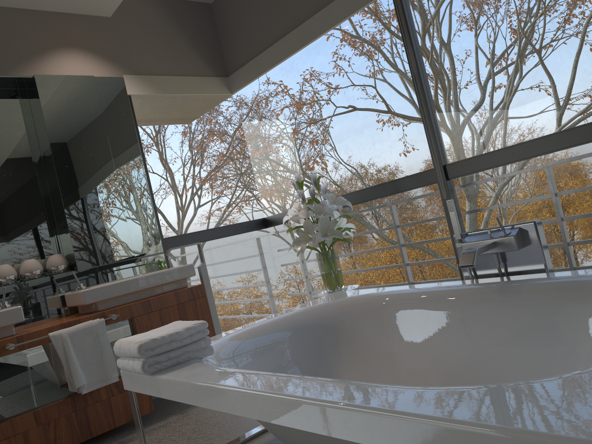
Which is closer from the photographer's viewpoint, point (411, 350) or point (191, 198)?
point (411, 350)

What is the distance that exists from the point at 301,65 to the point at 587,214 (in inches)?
143

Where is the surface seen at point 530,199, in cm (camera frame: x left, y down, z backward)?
(-245, -19, -536)

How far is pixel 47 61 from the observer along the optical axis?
3.49 meters

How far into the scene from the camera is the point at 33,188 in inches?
137

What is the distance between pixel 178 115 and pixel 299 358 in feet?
27.2

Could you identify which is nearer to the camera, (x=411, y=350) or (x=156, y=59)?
(x=411, y=350)

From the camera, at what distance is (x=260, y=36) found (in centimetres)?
403

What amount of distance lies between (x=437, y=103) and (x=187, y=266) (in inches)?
460

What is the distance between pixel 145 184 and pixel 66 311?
1.05 meters

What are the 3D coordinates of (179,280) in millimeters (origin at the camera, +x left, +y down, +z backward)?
(777, 425, -3418)

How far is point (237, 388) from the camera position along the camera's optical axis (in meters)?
1.47

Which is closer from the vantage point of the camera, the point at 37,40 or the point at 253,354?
the point at 253,354

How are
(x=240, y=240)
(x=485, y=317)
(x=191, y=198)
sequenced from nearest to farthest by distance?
(x=485, y=317), (x=240, y=240), (x=191, y=198)

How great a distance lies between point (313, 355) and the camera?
8.23 feet

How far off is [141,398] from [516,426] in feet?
8.62

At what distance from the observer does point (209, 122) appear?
25.3 m

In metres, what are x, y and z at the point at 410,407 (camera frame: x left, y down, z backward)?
(-0.23, 0.38, -1.02)

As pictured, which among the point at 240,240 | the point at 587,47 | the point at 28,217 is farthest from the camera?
the point at 240,240

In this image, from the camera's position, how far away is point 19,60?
3.37 metres

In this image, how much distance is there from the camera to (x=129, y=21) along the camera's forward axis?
393cm

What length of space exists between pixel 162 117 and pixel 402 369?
8393 millimetres

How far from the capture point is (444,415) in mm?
949
